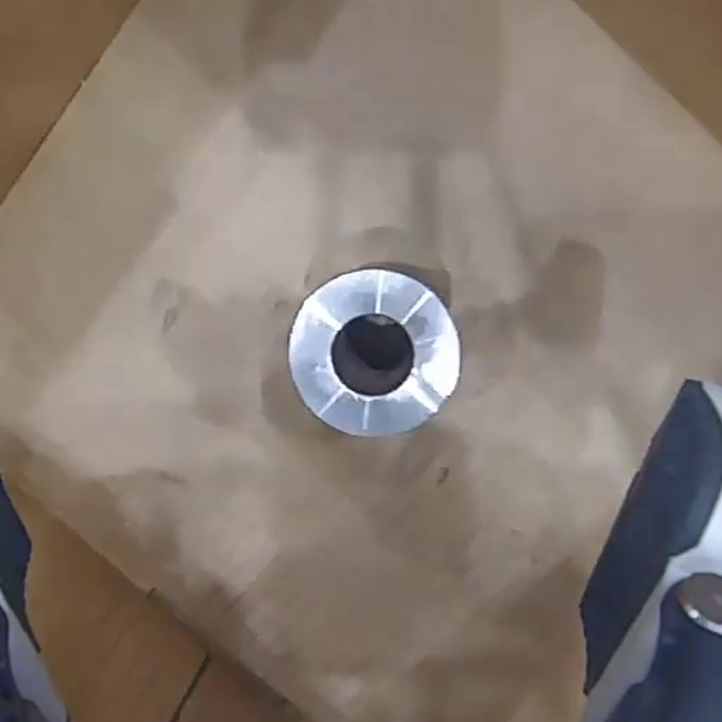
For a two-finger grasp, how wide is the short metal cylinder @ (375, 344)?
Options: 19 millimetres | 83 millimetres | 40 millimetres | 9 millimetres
40 millimetres
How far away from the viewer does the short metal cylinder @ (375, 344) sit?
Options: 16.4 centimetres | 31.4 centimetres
16.4 centimetres
